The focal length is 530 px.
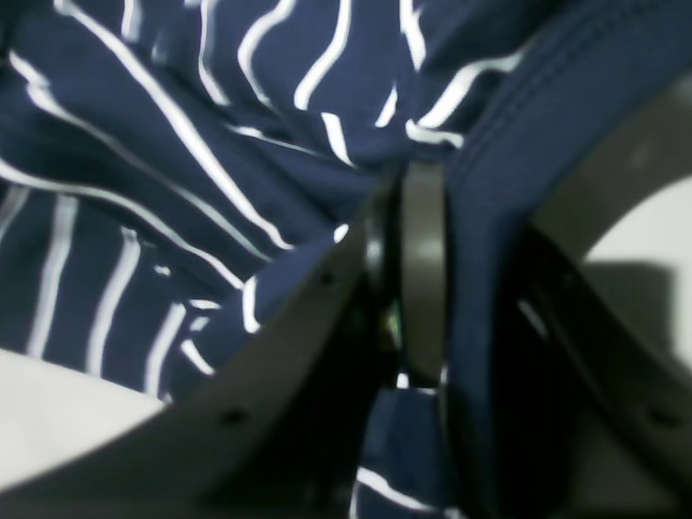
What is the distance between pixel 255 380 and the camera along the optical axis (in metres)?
0.07

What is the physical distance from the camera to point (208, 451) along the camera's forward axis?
5.6cm

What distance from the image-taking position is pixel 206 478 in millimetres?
53

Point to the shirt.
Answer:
(160, 71)

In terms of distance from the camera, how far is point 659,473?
0.05 metres
